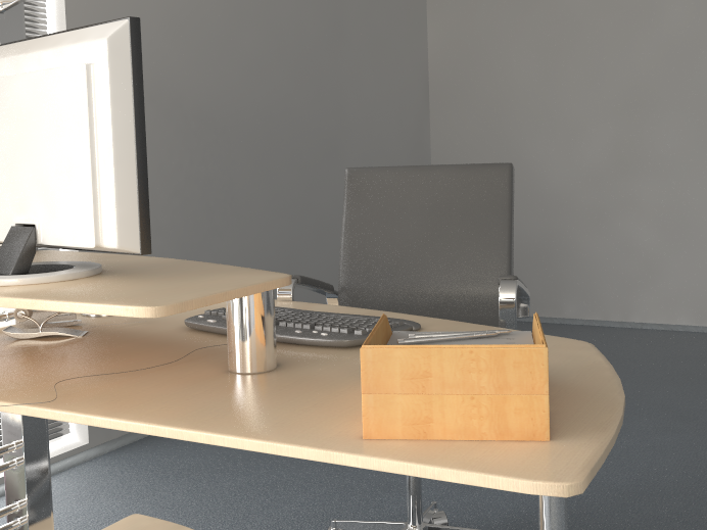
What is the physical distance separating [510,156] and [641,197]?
85 centimetres

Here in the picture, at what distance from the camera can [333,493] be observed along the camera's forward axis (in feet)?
9.69

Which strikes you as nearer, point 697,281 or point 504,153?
point 697,281

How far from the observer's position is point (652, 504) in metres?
2.76

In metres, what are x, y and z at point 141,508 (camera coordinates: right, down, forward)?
(-0.66, 0.76, 2.90)

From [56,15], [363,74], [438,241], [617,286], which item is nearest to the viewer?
[438,241]

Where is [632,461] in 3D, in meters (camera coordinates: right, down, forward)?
(0.96, 0.67, 3.15)

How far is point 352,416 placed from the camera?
48.2 inches

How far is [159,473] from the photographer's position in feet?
10.5

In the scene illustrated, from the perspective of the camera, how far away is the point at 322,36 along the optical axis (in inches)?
186

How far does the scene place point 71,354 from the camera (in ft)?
5.52

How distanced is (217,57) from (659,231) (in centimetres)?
283

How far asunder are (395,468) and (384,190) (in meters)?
1.59

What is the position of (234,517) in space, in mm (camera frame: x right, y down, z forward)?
(-360, 762, 2796)

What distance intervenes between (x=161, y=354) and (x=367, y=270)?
972 millimetres

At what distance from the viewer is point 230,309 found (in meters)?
1.48

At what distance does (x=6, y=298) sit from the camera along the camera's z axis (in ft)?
4.39

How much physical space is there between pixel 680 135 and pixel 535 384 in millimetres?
4503

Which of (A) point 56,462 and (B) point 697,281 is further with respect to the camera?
(B) point 697,281

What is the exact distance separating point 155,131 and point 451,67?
8.84 feet

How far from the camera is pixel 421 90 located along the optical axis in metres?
5.80

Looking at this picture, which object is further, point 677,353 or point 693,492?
point 677,353

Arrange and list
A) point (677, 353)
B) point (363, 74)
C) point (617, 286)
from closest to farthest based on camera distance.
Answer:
point (677, 353), point (363, 74), point (617, 286)
